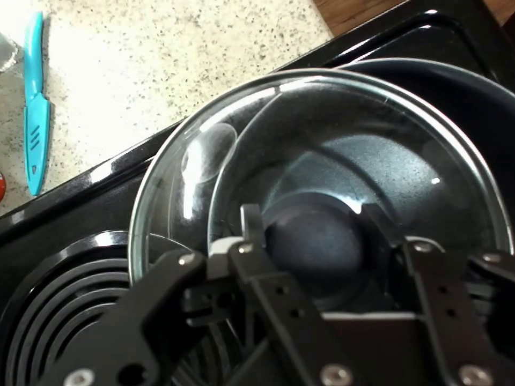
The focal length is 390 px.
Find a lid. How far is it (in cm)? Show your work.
Location: (316, 138)
Opposite edges: (145, 176), (487, 169)
Size in pixels = sqrt((487 - 145)^2 + (176 - 169)^2) = 342 px
True size: about 16.4 cm
Depth = focal length * true size / size in pixels = 390 * 16.4 / 342 = 18.7 cm
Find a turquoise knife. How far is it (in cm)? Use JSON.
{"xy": [37, 106], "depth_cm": 40.9}
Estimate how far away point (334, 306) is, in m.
0.161
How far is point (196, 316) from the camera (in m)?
0.117
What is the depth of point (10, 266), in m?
0.356
